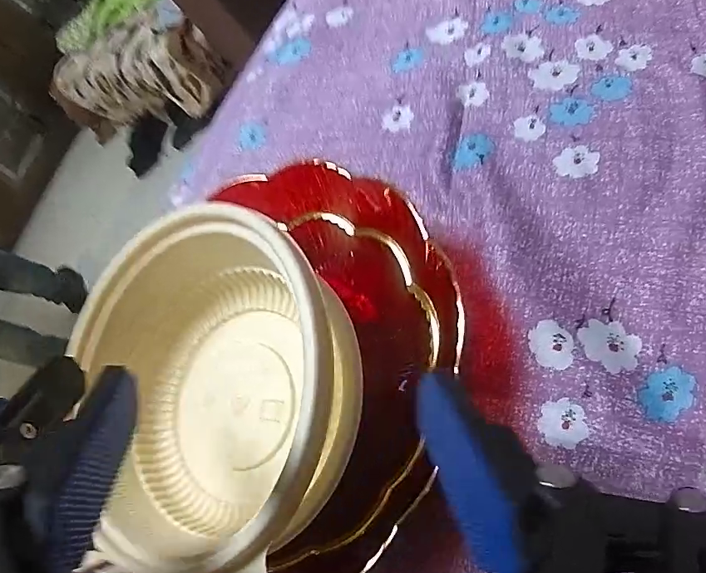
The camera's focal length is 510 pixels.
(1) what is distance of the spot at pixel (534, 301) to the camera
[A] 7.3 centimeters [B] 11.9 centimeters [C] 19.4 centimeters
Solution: [C]
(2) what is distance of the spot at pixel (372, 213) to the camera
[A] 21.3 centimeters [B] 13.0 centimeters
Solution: [A]
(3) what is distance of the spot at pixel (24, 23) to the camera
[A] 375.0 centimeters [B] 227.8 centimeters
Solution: [B]
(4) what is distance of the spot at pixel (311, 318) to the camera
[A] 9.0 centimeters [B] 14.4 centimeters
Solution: [B]
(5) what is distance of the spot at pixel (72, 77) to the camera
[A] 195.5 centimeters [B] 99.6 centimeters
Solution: [A]
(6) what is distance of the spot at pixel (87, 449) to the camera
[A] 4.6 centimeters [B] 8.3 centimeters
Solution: [B]
